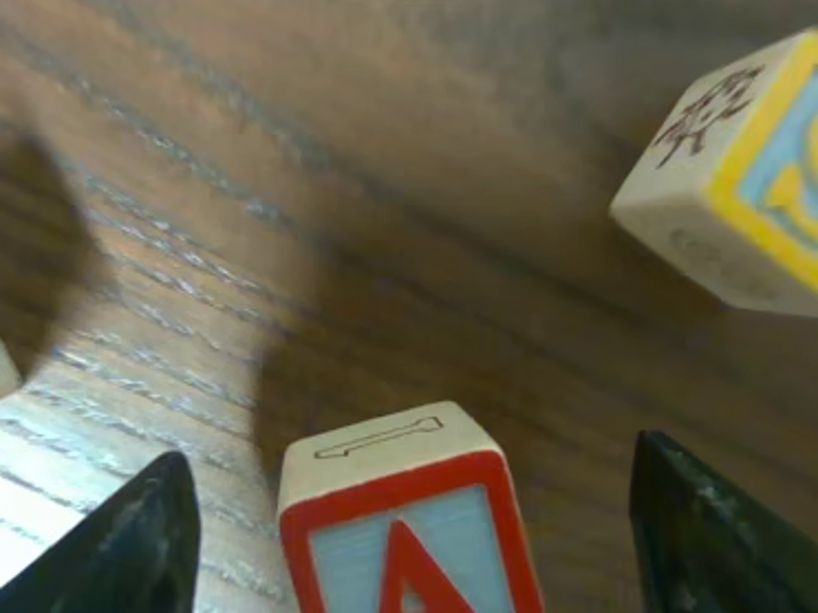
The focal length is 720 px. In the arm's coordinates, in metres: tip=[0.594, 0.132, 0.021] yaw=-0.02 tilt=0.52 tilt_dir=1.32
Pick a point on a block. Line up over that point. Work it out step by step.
Block: pixel (400, 517)
Where the gripper would land: (394, 508)
Gap right in the image ≈ 0.000 m
Gap up in the image ≈ 0.001 m
Image right, in the arm's axes = (cos(yaw), sin(yaw)) = (cos(-0.02), sin(-0.02)) = (1.000, -0.020)
Image up, in the arm's axes = (-sin(yaw), cos(yaw)) = (0.020, 1.000)
Move = gap right × image right + gap up × image up = 0.000 × (1.000, -0.020) + 0.001 × (0.020, 1.000) = (0.000, 0.001) m
Goal = tip + move = (0.594, 0.132) + (0.000, 0.001) = (0.594, 0.133) m
Length of the move = √(0.000² + 0.001²) = 0.001 m
Lined up before moving (within 0.02 m)? 0.001 < 0.02, so yes
